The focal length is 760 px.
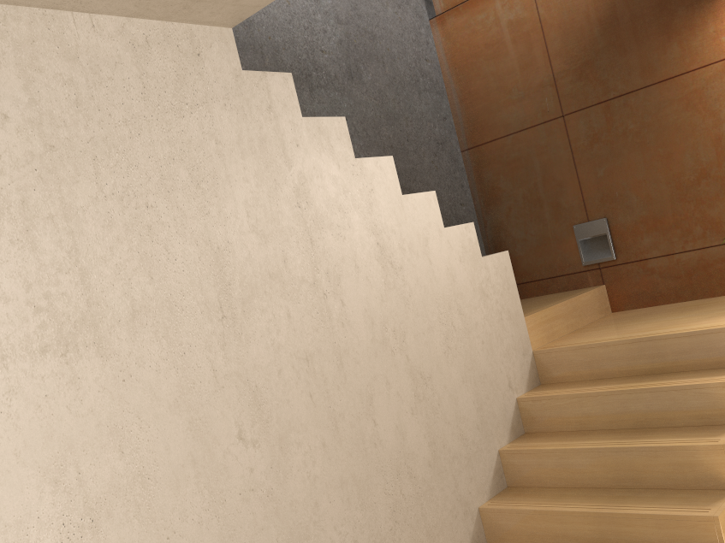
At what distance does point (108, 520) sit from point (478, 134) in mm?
3673

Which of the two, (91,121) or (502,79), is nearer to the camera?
(91,121)

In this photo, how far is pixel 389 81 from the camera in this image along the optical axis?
15.7 ft

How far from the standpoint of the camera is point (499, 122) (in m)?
4.98

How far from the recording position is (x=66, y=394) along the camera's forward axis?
215 cm

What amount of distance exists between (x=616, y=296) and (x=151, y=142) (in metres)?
3.15

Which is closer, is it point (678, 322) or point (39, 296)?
point (39, 296)

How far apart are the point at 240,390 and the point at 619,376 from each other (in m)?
1.97

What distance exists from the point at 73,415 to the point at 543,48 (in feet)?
12.0

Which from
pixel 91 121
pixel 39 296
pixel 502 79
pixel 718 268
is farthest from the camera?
pixel 502 79

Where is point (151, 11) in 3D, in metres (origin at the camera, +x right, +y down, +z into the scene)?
(-0.69, -0.85, 2.51)

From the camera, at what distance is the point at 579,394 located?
11.5ft

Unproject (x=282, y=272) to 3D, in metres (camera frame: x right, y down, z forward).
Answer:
(-0.30, 0.00, 2.80)

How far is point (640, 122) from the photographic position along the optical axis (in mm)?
4363

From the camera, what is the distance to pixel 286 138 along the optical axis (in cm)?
293

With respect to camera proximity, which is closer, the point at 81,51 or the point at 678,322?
the point at 81,51

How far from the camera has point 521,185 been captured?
4.94m

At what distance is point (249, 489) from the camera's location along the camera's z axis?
2.53 m

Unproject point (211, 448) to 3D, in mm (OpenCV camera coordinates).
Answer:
(-484, 570, 2450)

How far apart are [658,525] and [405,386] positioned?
43.5 inches

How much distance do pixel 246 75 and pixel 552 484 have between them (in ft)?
7.20

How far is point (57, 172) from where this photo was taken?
2.25 metres

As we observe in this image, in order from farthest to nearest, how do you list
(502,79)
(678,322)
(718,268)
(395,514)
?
(502,79), (718,268), (678,322), (395,514)
